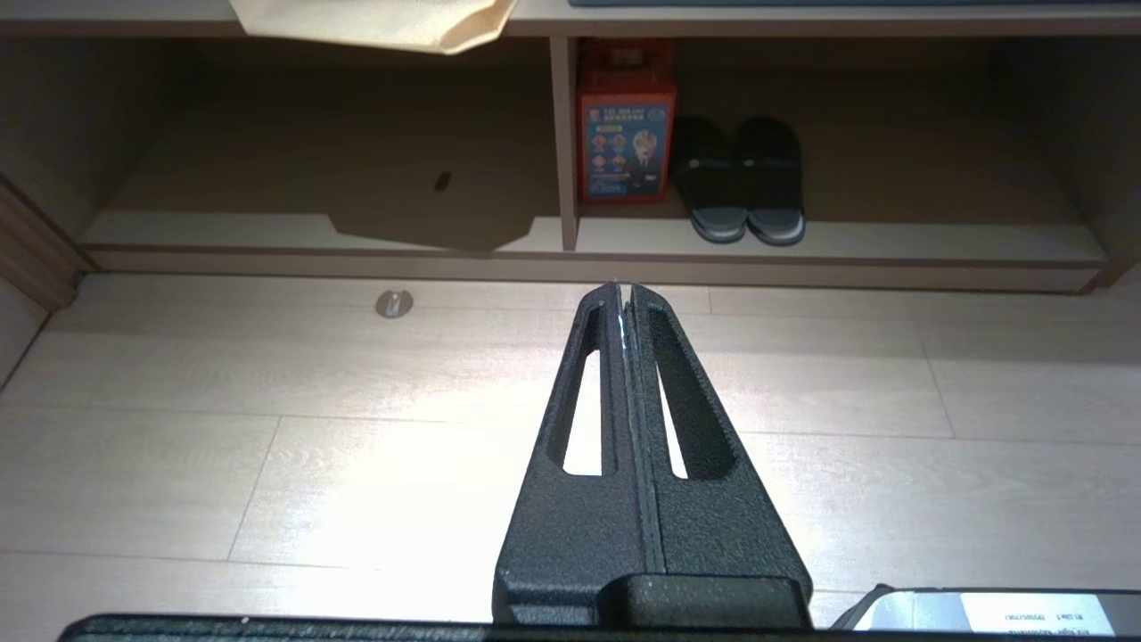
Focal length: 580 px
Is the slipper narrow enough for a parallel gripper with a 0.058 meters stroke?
No.
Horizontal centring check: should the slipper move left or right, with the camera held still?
left
